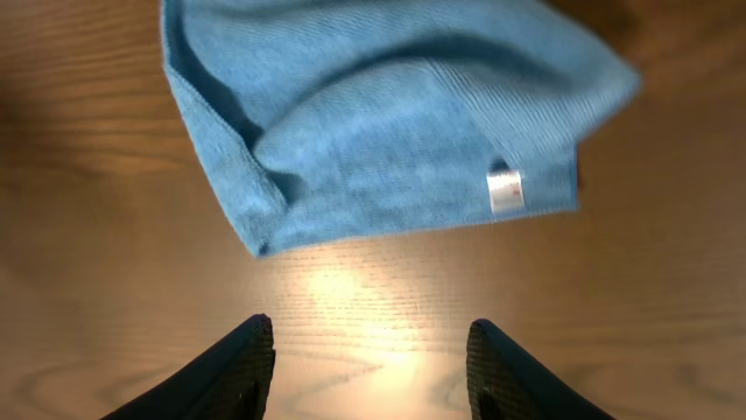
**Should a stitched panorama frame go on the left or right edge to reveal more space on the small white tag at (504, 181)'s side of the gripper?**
right

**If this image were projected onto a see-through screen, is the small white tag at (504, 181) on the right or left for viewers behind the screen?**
left

